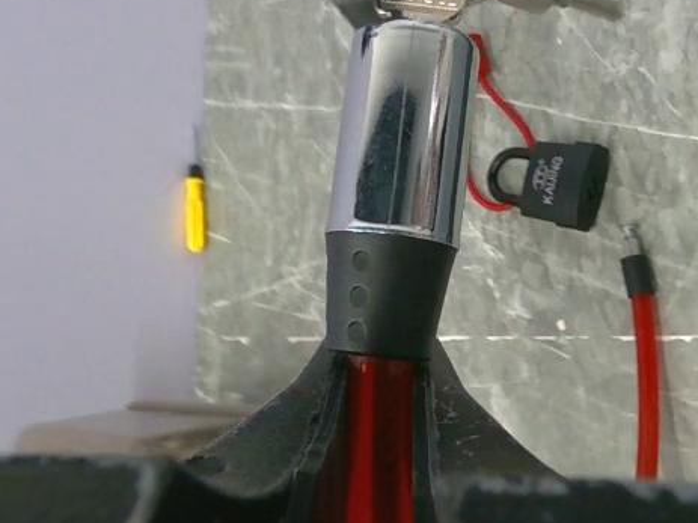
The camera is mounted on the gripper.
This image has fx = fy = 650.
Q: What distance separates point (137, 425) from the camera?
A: 50.0 centimetres
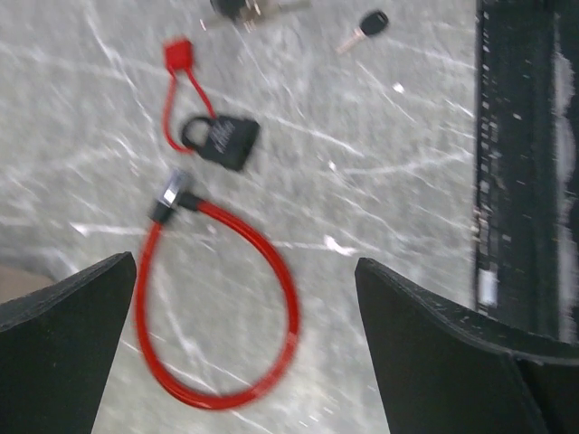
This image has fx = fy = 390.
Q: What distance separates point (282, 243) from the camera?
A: 39.8 centimetres
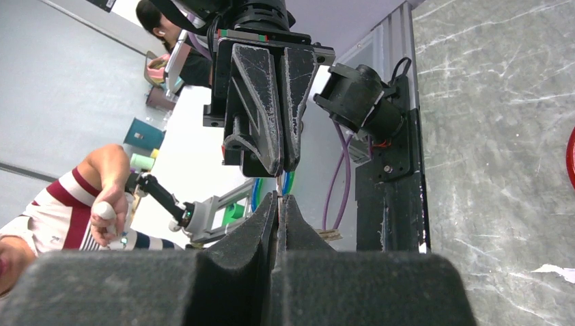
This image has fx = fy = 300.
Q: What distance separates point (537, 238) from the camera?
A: 28.4 centimetres
